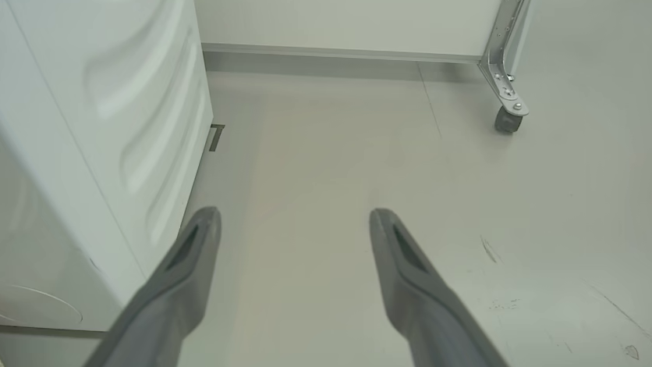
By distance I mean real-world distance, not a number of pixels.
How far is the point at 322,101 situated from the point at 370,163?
0.748 feet

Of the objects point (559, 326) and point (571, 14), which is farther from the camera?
point (571, 14)

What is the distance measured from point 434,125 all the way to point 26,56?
2.488 ft

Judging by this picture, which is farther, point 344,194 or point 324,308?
point 344,194

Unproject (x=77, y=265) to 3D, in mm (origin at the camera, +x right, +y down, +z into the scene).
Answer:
(-232, 76, 324)

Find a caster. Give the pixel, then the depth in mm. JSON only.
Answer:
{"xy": [504, 119], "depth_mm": 828}

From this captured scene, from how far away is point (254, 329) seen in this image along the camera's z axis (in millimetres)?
490

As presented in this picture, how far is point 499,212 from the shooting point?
2.264 feet

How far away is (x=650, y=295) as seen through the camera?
59.1 centimetres

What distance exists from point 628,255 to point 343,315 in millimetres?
479

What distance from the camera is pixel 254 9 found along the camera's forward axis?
82.0cm

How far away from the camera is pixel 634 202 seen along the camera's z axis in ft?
2.411

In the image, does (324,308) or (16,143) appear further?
(324,308)

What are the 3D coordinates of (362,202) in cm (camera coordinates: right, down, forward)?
(6.0, 3.3, 67.5)

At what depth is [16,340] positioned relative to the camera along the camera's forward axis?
0.430 m

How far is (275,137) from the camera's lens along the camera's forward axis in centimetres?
79.6

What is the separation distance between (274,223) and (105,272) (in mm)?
310

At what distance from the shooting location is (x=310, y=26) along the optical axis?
0.853 metres
